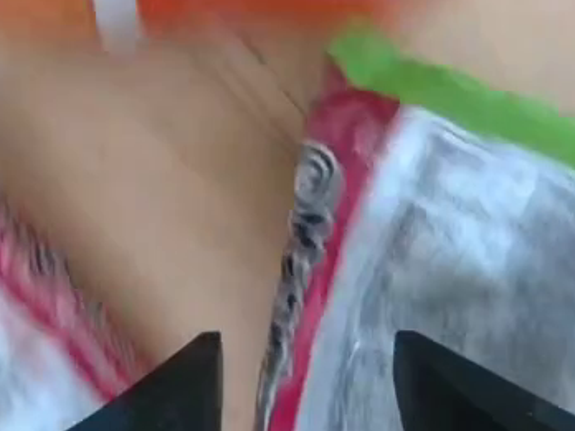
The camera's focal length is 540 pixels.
the green-and-white noodle packet at (x=532, y=273) lateral side: right
tool-frame up/down offset to the green-and-white noodle packet at (x=532, y=273): 1.5 cm up
